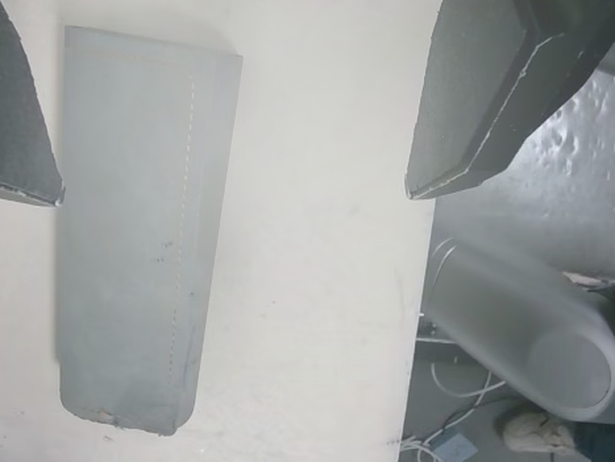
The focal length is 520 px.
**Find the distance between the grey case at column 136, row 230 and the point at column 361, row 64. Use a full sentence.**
The segment joining the grey case at column 136, row 230 and the point at column 361, row 64 has a length of 4.0 in.

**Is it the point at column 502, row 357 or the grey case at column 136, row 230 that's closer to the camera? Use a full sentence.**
Measured from the camera, the closer of the point at column 502, row 357 and the grey case at column 136, row 230 is the grey case at column 136, row 230.

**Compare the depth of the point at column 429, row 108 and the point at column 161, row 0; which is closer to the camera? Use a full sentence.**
Out of the point at column 429, row 108 and the point at column 161, row 0, closest to the camera is the point at column 429, row 108.

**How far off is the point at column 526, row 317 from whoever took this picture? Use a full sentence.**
Seen from the camera, the point at column 526, row 317 lies at a depth of 14.9 in.

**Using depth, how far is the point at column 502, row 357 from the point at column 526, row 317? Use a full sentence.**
The estimated distance from the point at column 526, row 317 to the point at column 502, row 357 is 1.4 in.

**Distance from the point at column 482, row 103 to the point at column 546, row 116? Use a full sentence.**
The Euclidean distance from the point at column 546, row 116 to the point at column 482, row 103 measures 0.3 in.

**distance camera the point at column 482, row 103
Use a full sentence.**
The depth of the point at column 482, row 103 is 2.7 in.

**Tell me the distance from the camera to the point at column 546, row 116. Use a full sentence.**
Relative to the camera, the point at column 546, row 116 sits at a depth of 2.7 in.

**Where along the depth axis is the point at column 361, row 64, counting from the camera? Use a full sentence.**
In this image, the depth of the point at column 361, row 64 is roughly 7.5 in.

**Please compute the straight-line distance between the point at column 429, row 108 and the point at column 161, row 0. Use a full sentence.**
The Euclidean distance from the point at column 429, row 108 to the point at column 161, row 0 measures 5.3 in.

